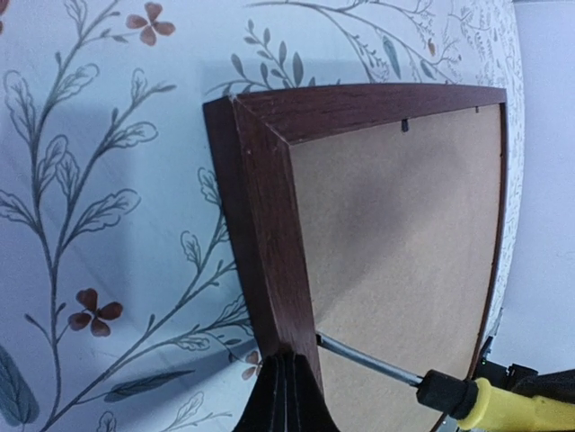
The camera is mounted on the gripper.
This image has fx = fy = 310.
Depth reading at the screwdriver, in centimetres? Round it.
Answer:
7
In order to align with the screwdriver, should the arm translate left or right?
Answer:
right
